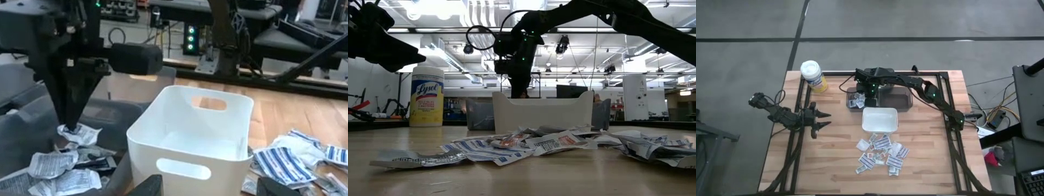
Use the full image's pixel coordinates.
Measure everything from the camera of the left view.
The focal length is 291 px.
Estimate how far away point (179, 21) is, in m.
1.135
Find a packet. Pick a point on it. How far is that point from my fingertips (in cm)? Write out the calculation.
Where the fingertips would meet: at (213, 188), depth ≈ 11.0 cm
Packet: at (79, 135), depth ≈ 35.1 cm
Forward = object depth - fingertip depth = 35.1 - 11.0 = 24.1 cm
Right of the fingertips ≈ -14.0 cm
Down from the fingertips ≈ -2.2 cm
Total distance = √(forward² + right² + down²) = √(24.1² + (-14.0)² + (-2.2)²) = 28.0 cm
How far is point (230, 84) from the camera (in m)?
0.761
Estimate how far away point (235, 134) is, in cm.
46.0
